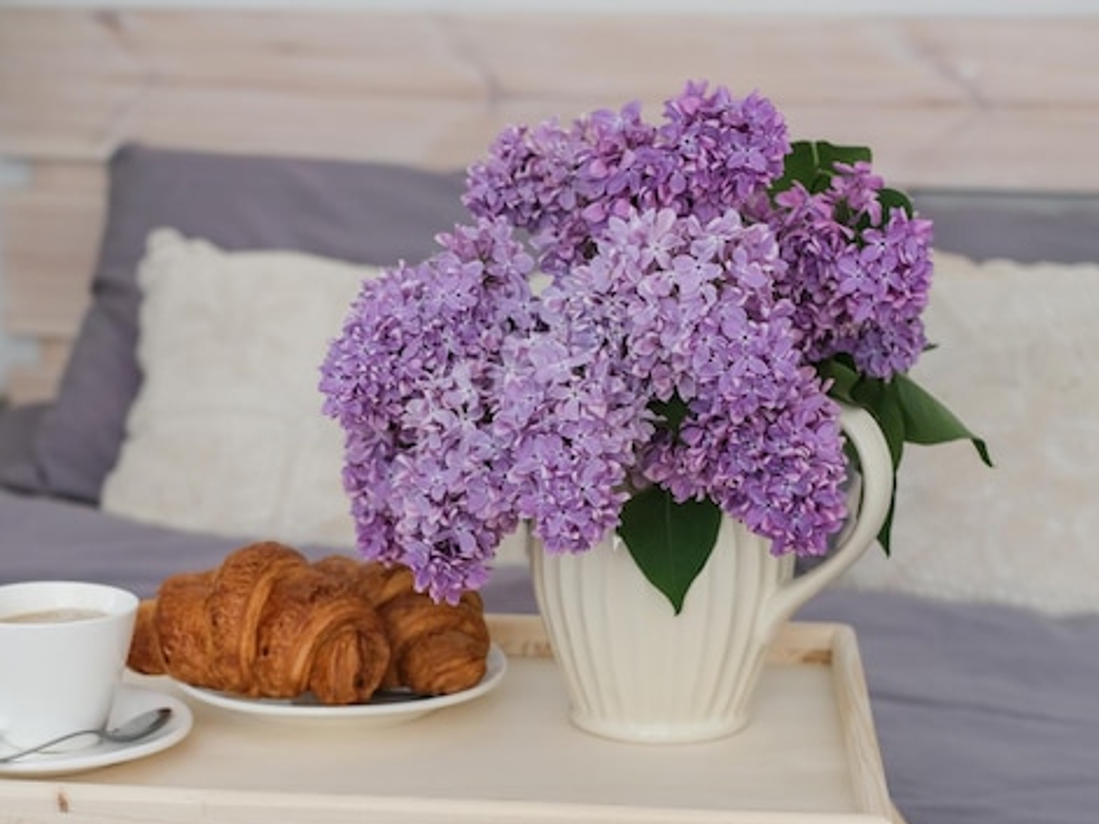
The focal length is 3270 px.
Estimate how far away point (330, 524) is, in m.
2.426
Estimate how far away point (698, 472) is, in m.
1.573
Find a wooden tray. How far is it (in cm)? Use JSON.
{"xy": [355, 799], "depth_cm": 152.8}
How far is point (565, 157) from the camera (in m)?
1.620
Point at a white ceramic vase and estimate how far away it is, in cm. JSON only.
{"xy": [691, 643], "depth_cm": 164.0}
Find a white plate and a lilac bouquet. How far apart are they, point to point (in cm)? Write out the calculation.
White plate: at (353, 710), depth ~ 164.7 cm
Lilac bouquet: at (633, 348), depth ~ 153.2 cm
Gap across the image ~ 22.2 cm
Depth gap = 164.7 - 153.2 = 11.5 cm
Distance = sqrt(gap across the image**2 + depth gap**2) = sqrt(22.2**2 + 11.5**2) = 25.0 cm
